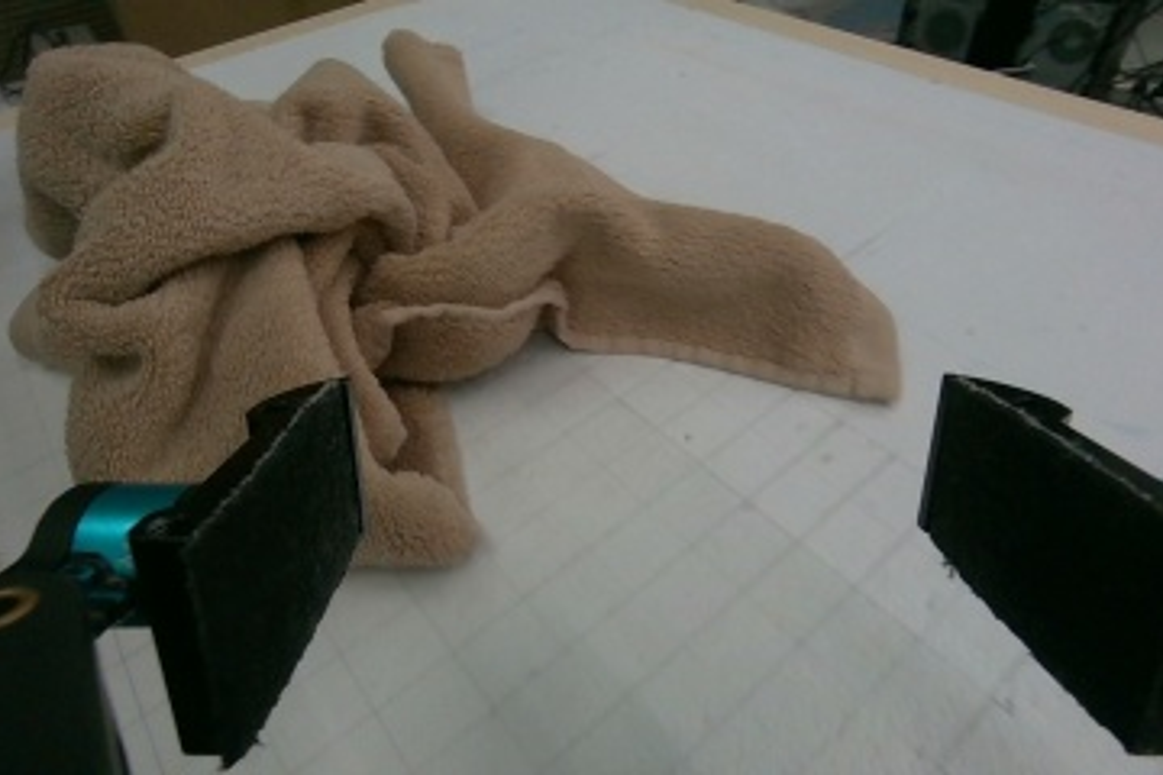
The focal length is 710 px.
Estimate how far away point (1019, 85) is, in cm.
40.2
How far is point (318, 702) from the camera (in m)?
0.18
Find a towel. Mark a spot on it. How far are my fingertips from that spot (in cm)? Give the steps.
Where the fingertips would meet: pixel (623, 427), depth ≈ 11.2 cm
Towel: pixel (324, 234), depth ≈ 21.3 cm
Forward = object depth − fingertip depth = 21.3 − 11.2 = 10.1 cm
Right of the fingertips ≈ -8.2 cm
Down from the fingertips ≈ -5.3 cm
Distance = √(forward² + right² + down²) = √(10.1² + (-8.2)² + (-5.3)²) = 14.0 cm
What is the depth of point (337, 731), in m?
0.17
